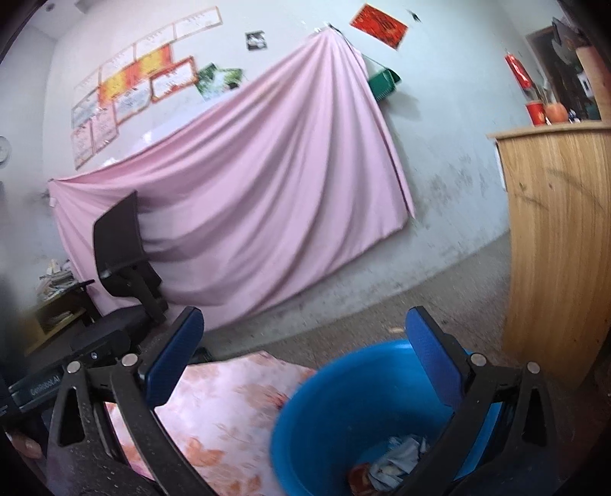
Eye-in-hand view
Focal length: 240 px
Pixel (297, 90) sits 92 centimeters from the camera.
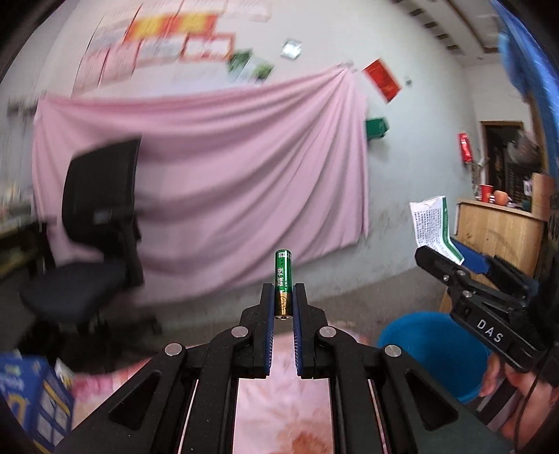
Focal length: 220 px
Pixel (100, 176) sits 61 centimeters from the camera.
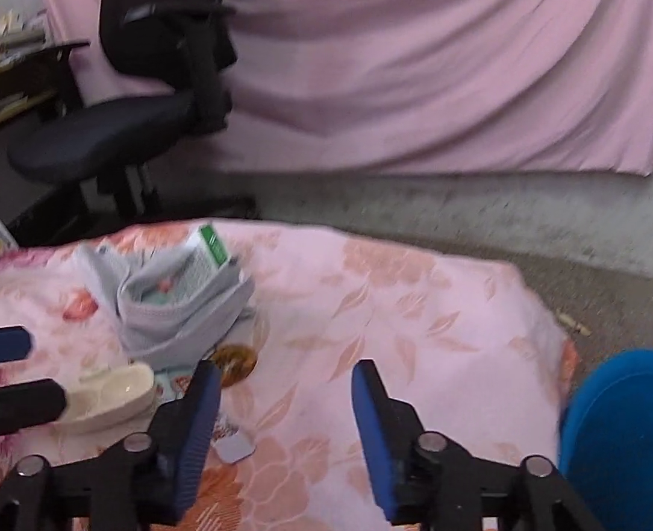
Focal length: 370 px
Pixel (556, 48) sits 63 centimeters from the camera.
